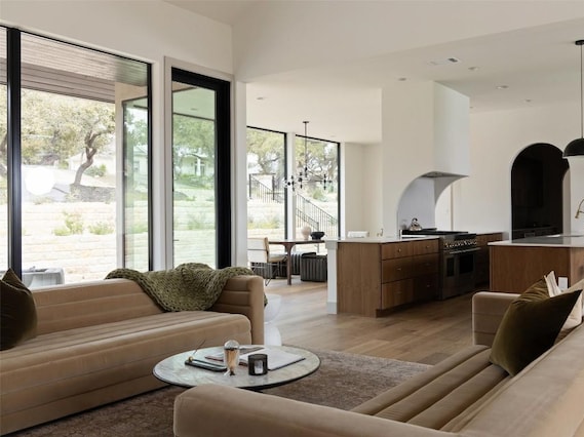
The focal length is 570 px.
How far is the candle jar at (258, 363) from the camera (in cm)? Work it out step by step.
Opposite edges: (258, 352), (258, 375)
True span ≈ 10.6 cm
Apparent span = 375 − 352 = 23 px
Depth = focal length × true span ÷ apparent span = 570 × 10.6 ÷ 23 = 262.7 cm
